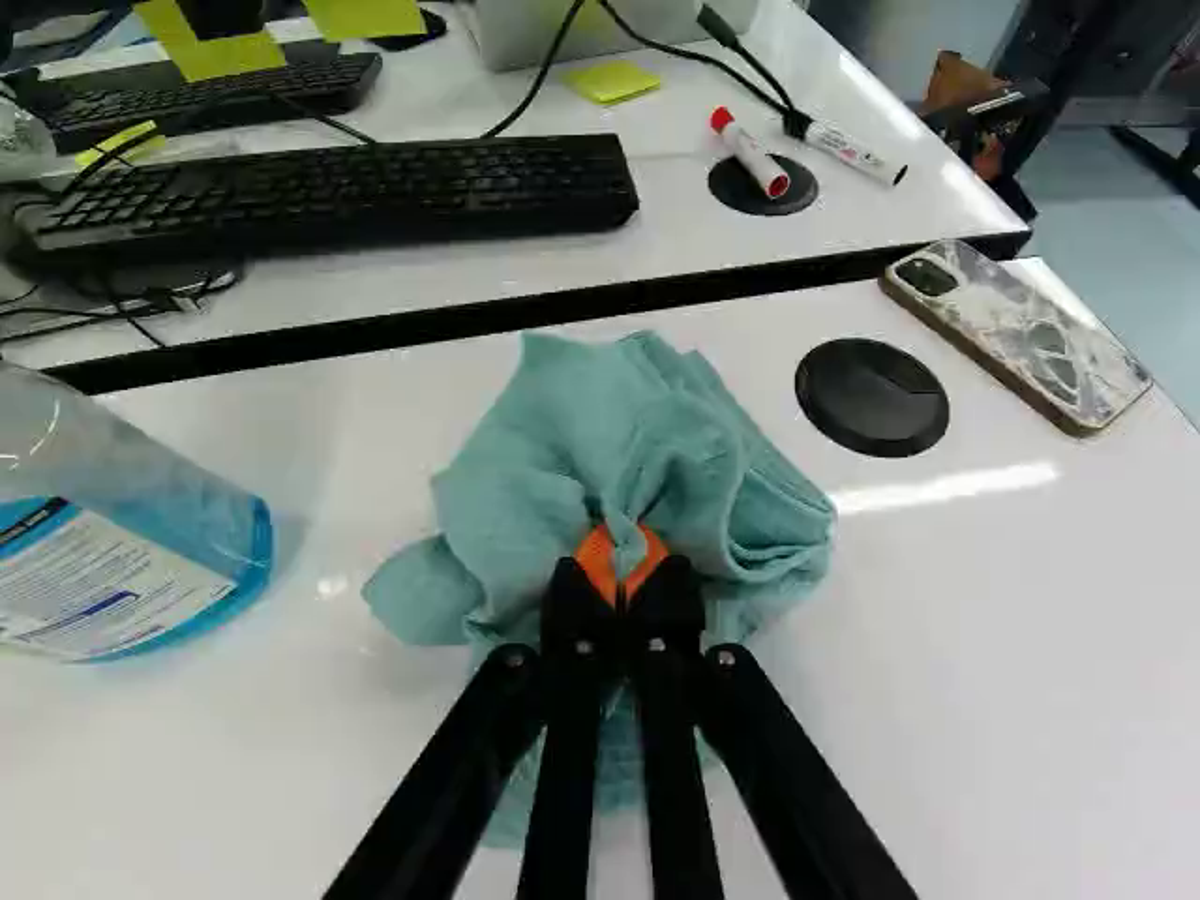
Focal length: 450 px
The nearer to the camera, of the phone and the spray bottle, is the spray bottle.
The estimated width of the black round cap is 4 inches.
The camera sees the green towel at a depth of 6 inches.
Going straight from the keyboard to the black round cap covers 15 inches.
